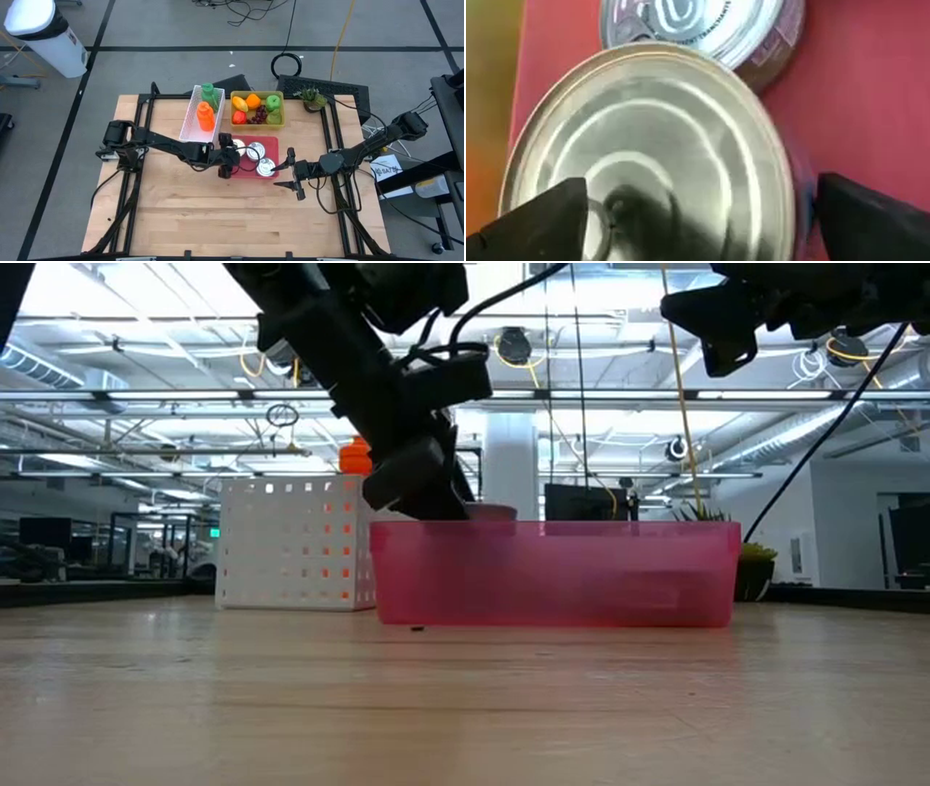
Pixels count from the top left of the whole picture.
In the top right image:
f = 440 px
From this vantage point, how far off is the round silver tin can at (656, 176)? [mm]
approximately 112 millimetres
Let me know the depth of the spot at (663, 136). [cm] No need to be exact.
approximately 11 centimetres
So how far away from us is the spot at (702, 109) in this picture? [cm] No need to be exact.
approximately 11 centimetres
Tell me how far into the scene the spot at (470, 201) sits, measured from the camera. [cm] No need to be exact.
approximately 20 centimetres
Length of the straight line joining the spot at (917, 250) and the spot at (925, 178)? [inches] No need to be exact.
approximately 4 inches
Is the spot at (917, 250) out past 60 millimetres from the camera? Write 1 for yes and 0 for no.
1
